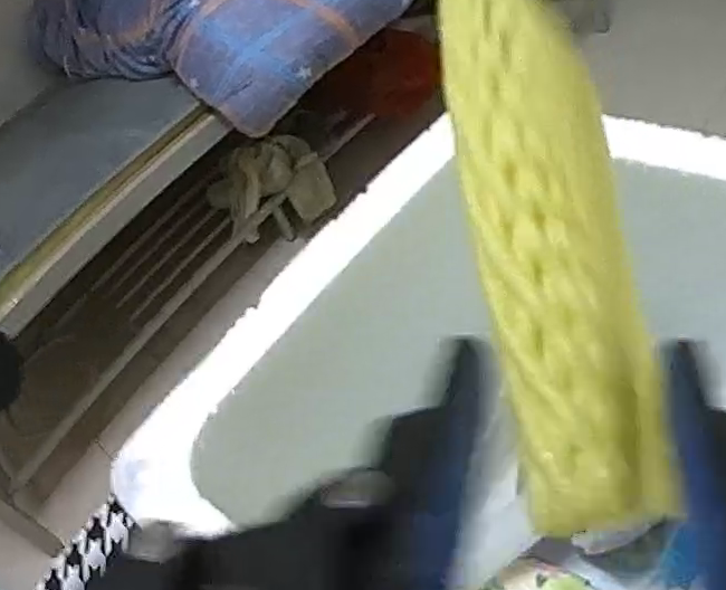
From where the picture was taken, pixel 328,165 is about 1.96 m away.
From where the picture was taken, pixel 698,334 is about 0.22 m away.
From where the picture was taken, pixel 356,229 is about 0.21 m away.
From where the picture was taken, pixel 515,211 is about 0.11 m away.
